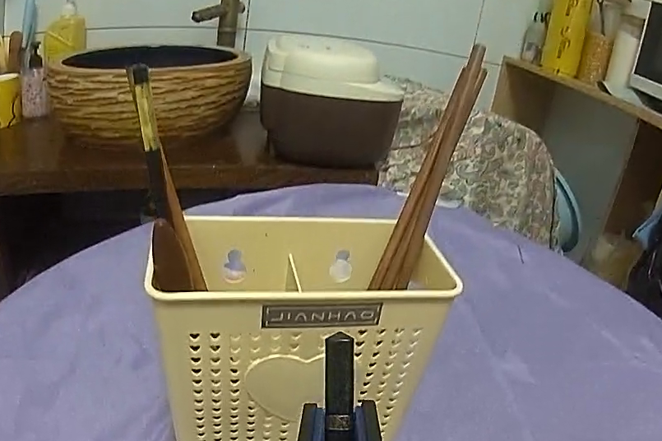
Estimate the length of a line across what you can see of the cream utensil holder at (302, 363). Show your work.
Physical span ~ 13.4 cm
Edges: (161, 361), (452, 306)
Span in pixels = sqrt((452 - 161)**2 + (361 - 306)**2) = 296 px
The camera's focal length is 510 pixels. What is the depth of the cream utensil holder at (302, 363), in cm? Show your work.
Distance from the camera = focal length * physical span / span in pixels = 510 * 13.4 / 296 = 23.1 cm
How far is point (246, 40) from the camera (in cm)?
105.8
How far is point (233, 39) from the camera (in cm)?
98.1
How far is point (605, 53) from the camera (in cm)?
99.3
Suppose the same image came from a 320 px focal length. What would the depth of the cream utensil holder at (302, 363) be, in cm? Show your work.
Distance from the camera = focal length * physical span / span in pixels = 320 * 13.4 / 296 = 14.5 cm
